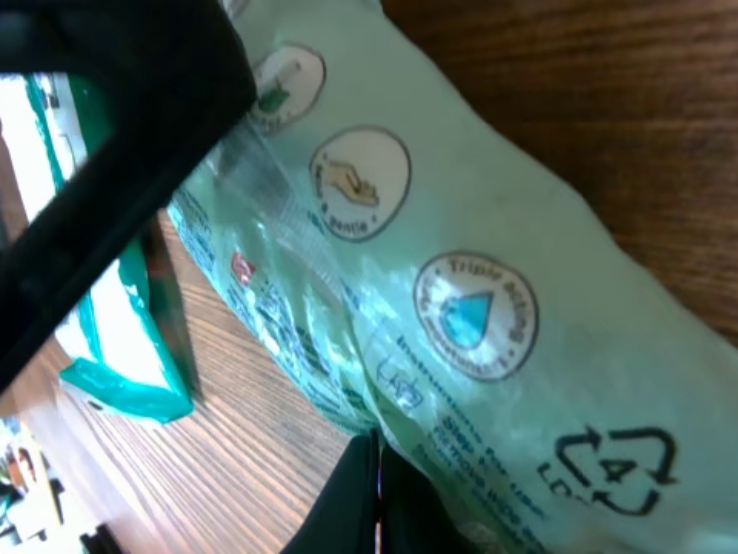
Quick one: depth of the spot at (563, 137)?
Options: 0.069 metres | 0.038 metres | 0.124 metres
0.069 metres
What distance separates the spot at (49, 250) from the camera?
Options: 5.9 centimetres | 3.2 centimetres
5.9 centimetres
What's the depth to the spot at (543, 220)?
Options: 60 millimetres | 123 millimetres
60 millimetres
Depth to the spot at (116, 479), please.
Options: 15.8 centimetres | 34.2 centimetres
34.2 centimetres
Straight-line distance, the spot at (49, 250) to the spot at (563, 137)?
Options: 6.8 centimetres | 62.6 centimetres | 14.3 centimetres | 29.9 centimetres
6.8 centimetres
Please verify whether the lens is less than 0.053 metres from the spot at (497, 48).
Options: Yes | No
No
